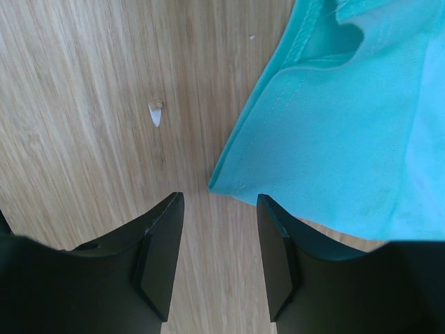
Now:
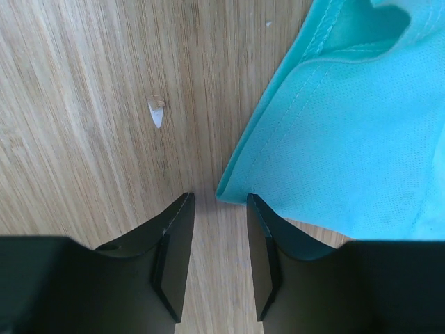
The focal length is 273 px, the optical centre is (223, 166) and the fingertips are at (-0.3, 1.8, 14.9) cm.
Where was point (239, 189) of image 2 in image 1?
[229, 182]
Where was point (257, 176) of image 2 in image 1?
[245, 171]
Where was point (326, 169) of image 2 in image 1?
[308, 165]
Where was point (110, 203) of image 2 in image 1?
[113, 194]
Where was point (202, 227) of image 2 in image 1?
[196, 218]
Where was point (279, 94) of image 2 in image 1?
[262, 97]
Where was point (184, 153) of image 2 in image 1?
[179, 149]
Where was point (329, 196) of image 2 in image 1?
[312, 190]
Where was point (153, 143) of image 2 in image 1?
[152, 140]
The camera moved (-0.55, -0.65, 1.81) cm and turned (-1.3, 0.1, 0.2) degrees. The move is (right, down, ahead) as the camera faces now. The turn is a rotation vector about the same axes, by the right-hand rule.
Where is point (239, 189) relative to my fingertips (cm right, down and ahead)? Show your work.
In image 1: (229, 182)
Lens distortion: small
With the camera's turn undone = (229, 182) rotated by (1.3, -0.1, -0.2) degrees = (229, 176)
Disparity in y = 176 − 189 = -13 px
Pixels from centre = 176 − 166 = 10 px
Depth = (focal length × move down − pixels from centre × move ahead) ÷ disparity = (273 × (-0.65) − 10 × 1.81) ÷ (-13) = (-177.45 − 18.1) ÷ (-13) = -195.55 ÷ (-13) = 15.0 cm
Right of the camera = (x − centre x) × depth ÷ focal length = (239 − 223) × 15.0 ÷ 273 = 0.9 cm
Down from the camera = (y − centre y) × depth ÷ focal length = (189 − 166) × 15.0 ÷ 273 = 1.3 cm
Offset = (right, down, depth) − fingertips = (0.9, 1.3, 15.0) − (-0.3, 1.8, 14.9) = (1.2, -0.5, 0.1) cm
Would closing now pinch that exact spot? yes
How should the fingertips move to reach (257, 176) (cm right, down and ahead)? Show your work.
In image 1: (245, 171)
Lens distortion: small
With the camera's turn undone = (245, 171) rotated by (1.3, -0.1, -0.2) degrees = (245, 165)
Disparity in x = 245 − 257 = -12 px
Pixels from centre = 245 − 223 = 22 px
Depth = (focal length × move right − pixels from centre × move ahead) ÷ disparity = (273 × (-0.55) − 22 × 1.81) ÷ (-12) = (-150.15 − 39.82) ÷ (-12) = -189.97 ÷ (-12) = 15.8 cm
Right of the camera = (x − centre x) × depth ÷ focal length = (257 − 223) × 15.8 ÷ 273 = 2.0 cm
Down from the camera = (y − centre y) × depth ÷ focal length = (176 − 166) × 15.8 ÷ 273 = 0.6 cm
Offset = (right, down, depth) − fingertips = (2.0, 0.6, 15.8) − (-0.3, 1.8, 14.9) = (2.3, -1.2, 0.9) cm
Would closing now pinch that exact spot? no
